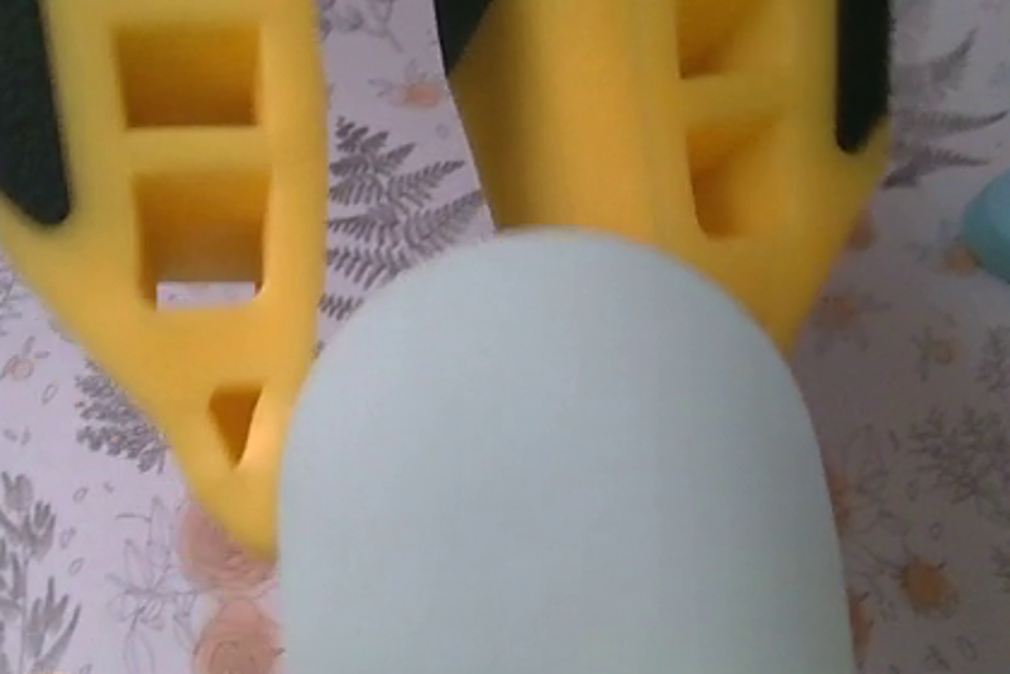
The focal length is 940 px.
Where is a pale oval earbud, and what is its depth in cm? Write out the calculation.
Position in the image: (571, 670)
Opposite edges: (282, 583), (840, 583)
Span in pixels = 840 - 282 = 558 px
Real span ≈ 3.8 cm
Depth = focal length × real span / span in pixels = 940 × 3.8 / 558 = 6.4 cm
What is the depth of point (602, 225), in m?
0.085
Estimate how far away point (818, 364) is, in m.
0.351
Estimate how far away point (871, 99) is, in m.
0.083
